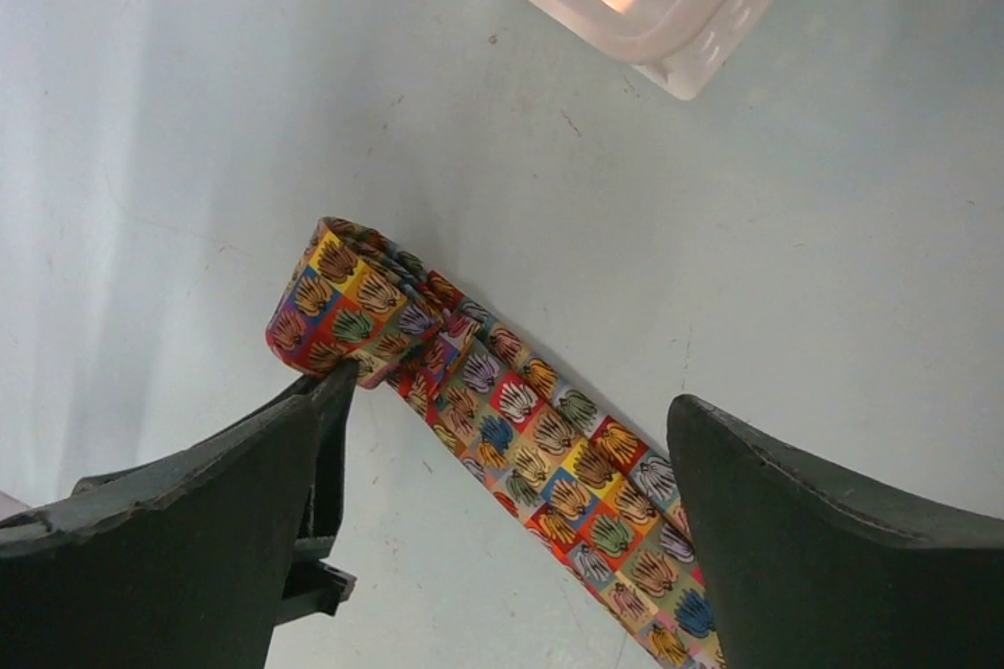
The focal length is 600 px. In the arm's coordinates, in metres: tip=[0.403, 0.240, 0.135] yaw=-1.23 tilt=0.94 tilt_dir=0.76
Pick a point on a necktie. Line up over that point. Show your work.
Necktie: at (370, 310)
Where the gripper would land: (634, 361)
Gap right in the image: about -0.102 m
Gap up in the image: about 0.023 m
Image right, in the arm's axes = (cos(yaw), sin(yaw)) = (cos(-1.23), sin(-1.23)) = (0.334, -0.942)
Image up, in the arm's axes = (-sin(yaw), cos(yaw)) = (0.942, 0.334)
Move = gap right * image right + gap up * image up = -0.102 * (0.334, -0.942) + 0.023 * (0.942, 0.334) = (-0.012, 0.104) m
Target = tip + move = (0.403, 0.240) + (-0.012, 0.104) = (0.391, 0.344) m
Distance to move = sqrt((-0.012)^2 + 0.104^2) = 0.105 m
Lined up already (within 0.02 m)? 0.105 >= 0.02, so no
